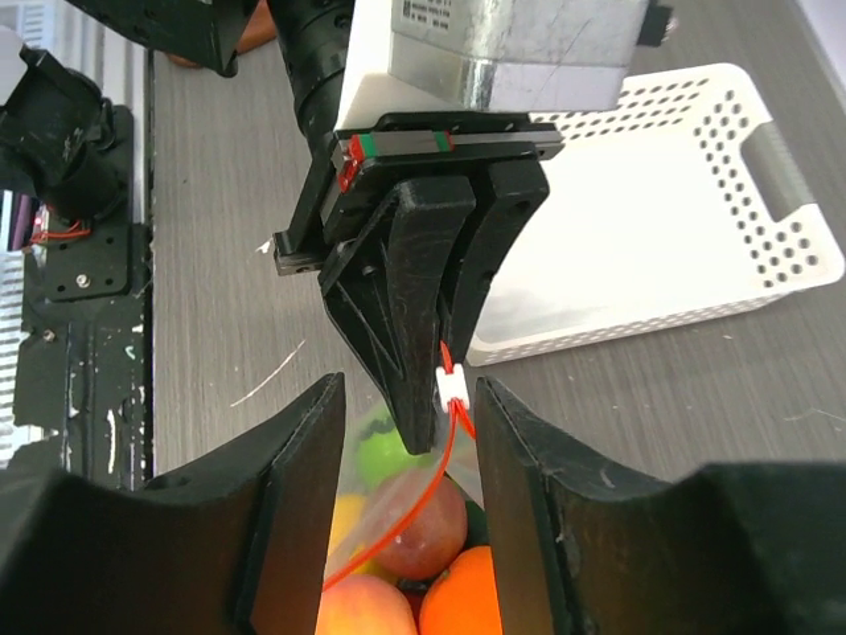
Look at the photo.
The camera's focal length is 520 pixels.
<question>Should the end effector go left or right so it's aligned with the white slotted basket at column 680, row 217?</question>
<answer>Right.</answer>
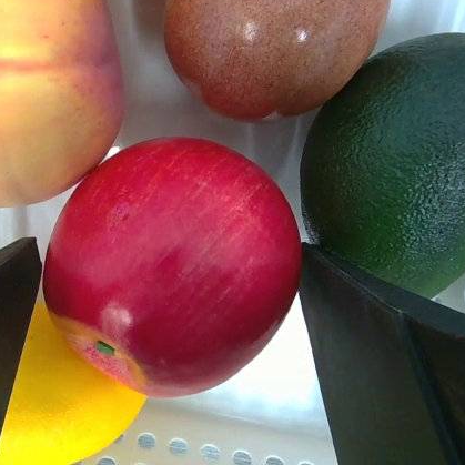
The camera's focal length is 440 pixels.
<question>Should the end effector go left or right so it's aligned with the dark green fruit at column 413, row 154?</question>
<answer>Right.</answer>
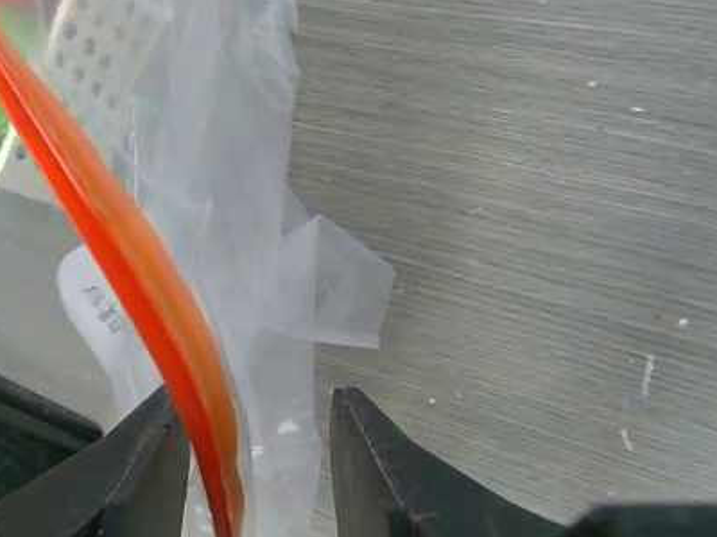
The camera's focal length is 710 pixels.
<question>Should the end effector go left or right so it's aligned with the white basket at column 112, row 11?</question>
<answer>Left.</answer>
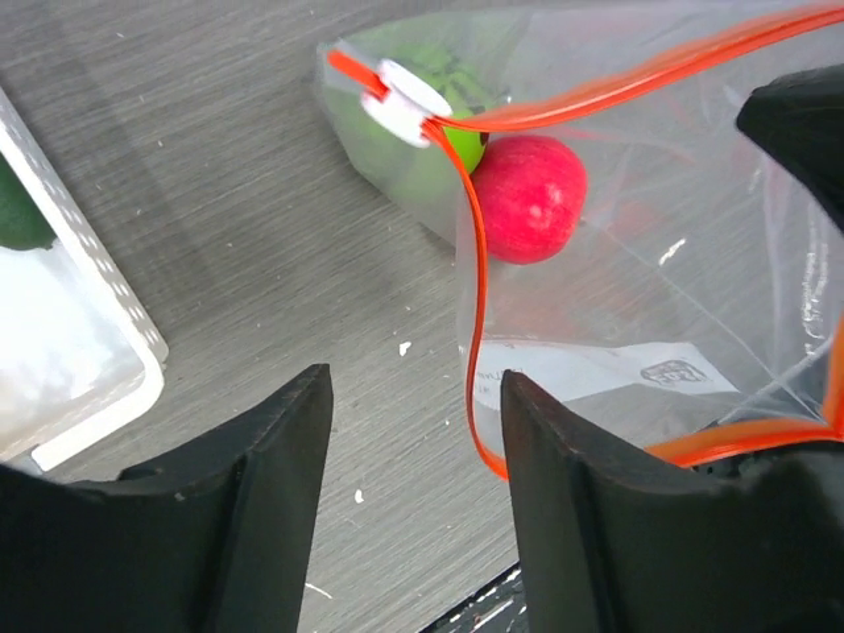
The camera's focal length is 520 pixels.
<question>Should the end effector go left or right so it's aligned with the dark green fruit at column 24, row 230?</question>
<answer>Left.</answer>
